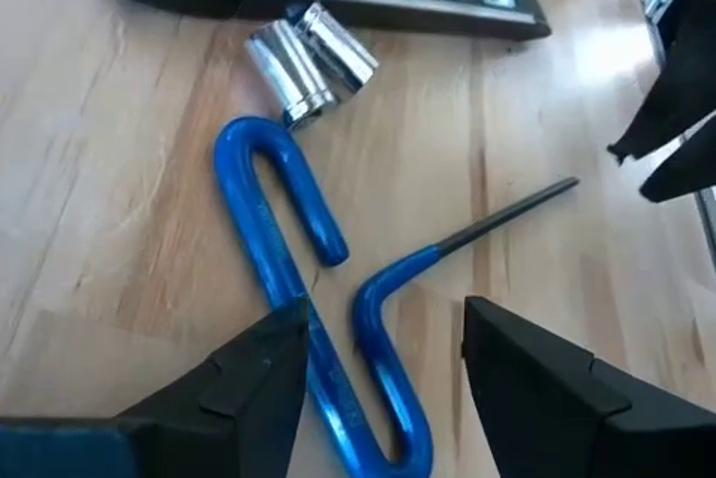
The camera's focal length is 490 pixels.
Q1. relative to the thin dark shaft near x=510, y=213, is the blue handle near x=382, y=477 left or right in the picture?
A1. Left.

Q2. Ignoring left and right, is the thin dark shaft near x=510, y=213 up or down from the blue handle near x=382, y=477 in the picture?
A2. Up.

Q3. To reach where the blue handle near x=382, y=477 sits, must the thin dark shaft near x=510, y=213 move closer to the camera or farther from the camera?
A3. Closer.

